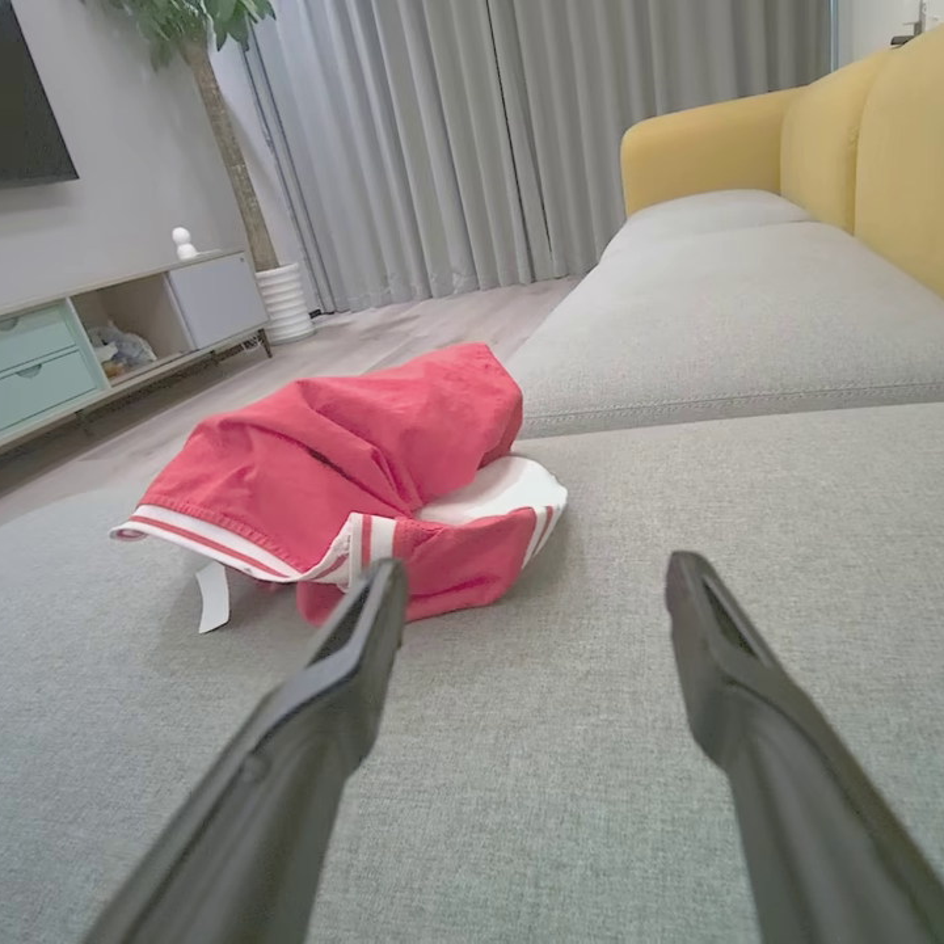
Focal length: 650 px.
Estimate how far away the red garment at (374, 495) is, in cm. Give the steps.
True span ≈ 18.5 cm
Opposite edges: (170, 540), (533, 461)
Span in pixels = √((533 − 170)² + (540 − 461)²) = 371 px
Distance = focal length × true span / span in pixels = 650 × 18.5 / 371 = 32.4 cm
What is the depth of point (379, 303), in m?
4.065
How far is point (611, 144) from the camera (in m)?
3.386
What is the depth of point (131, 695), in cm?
28.7
